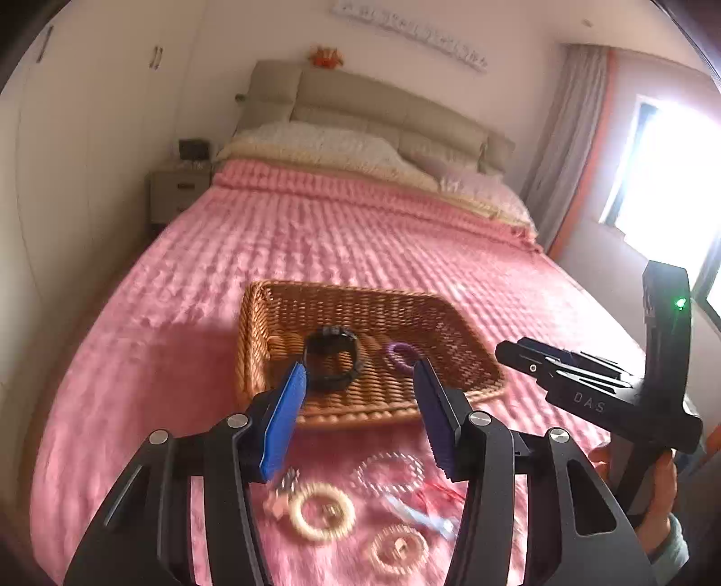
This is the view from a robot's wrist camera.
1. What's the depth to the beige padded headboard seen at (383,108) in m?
About 1.39 m.
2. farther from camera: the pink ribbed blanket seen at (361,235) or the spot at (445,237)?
I'd go with the spot at (445,237).
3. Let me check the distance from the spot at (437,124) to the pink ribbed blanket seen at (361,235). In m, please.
1.35 m or so.
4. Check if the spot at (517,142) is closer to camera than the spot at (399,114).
Nope.
